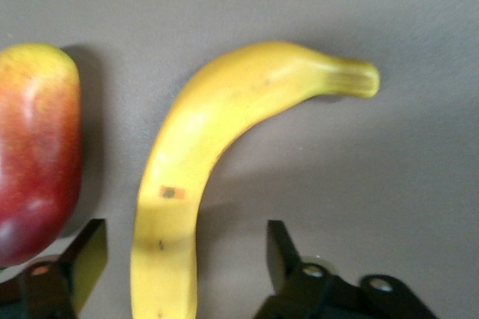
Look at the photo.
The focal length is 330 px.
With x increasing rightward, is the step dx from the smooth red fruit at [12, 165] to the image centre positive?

yes

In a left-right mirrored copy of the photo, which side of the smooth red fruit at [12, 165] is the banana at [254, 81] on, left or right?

left

